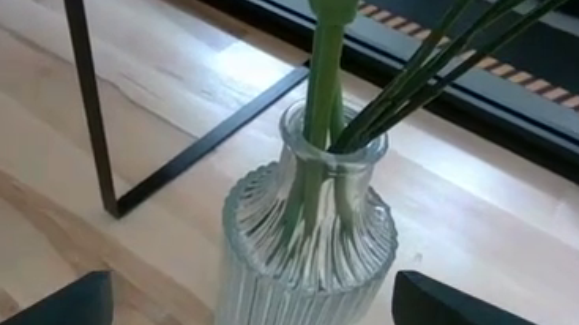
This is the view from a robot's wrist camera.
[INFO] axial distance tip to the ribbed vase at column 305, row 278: 0.05 metres
